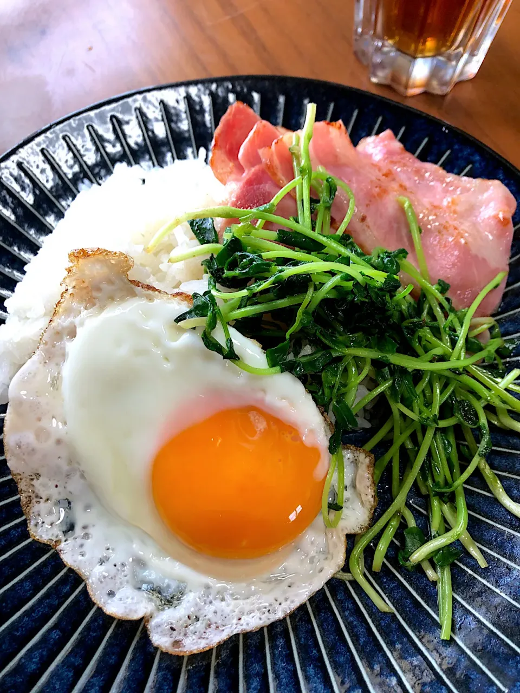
Check whether the egg yolk seen at [238, 484] measures more than 1 inch from side to side. Answer in JSON. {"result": true}
Check whether the fried egg seen at [173, 463] measures more than 5 inches from side to side. Answer in JSON. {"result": false}
